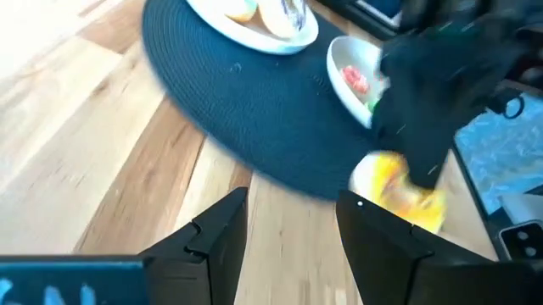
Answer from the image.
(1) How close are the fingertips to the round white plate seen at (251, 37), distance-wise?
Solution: About 25.0 centimetres.
